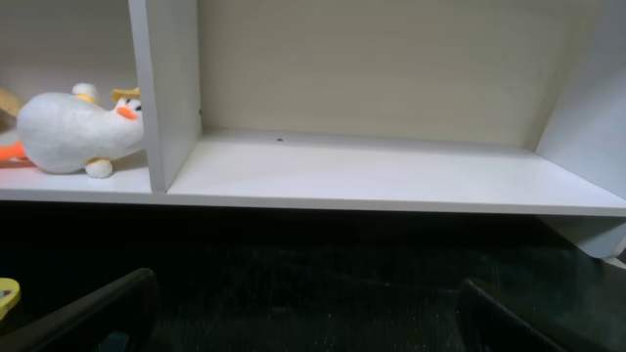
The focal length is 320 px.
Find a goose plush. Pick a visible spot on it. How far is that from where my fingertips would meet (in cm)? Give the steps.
Where the fingertips would meet: pixel (312, 277), depth ≈ 9.9 cm
Goose plush: pixel (74, 135), depth ≈ 28.7 cm
Forward = object depth - fingertip depth = 28.7 - 9.9 = 18.8 cm
Right of the fingertips ≈ -21.4 cm
Down from the fingertips ≈ -7.0 cm
Straight-line distance = √(forward² + right² + down²) = √(18.8² + (-21.4)² + (-7.0)²) = 29.3 cm
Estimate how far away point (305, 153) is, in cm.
42.4
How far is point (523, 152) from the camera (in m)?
0.52
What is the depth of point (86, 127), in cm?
28.9
